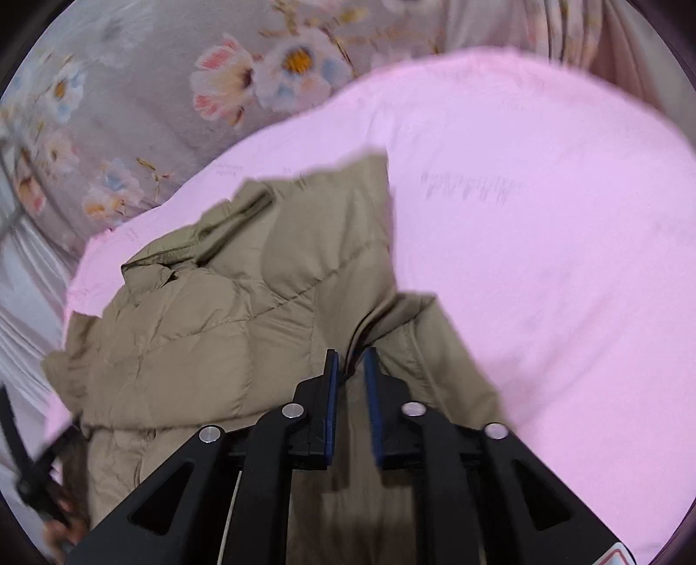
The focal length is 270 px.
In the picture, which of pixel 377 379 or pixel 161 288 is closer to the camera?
pixel 377 379

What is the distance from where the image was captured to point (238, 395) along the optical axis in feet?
0.445

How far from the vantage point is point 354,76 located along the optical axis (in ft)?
1.494

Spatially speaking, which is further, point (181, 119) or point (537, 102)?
point (181, 119)

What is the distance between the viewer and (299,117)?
0.500 m

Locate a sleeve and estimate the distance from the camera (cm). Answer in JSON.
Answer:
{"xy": [344, 226], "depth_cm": 16.3}

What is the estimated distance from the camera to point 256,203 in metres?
0.228

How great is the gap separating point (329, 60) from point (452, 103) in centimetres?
29.5

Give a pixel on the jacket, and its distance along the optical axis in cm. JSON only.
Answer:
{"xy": [209, 330], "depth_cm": 17.0}

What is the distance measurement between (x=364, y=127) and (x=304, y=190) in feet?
0.781

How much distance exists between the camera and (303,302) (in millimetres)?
161

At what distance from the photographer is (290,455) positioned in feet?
0.210

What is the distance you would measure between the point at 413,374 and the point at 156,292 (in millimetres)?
255

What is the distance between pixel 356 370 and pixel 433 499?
86 millimetres

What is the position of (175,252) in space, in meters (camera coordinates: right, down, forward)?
(-0.201, -0.044, 0.263)

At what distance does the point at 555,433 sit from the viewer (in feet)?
0.277

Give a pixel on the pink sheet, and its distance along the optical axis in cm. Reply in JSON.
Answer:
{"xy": [544, 261], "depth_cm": 13.6}

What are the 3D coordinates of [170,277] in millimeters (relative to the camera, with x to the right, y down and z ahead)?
(-195, -15, 246)

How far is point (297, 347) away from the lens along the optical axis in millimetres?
146

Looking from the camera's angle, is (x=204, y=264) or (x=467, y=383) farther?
(x=204, y=264)
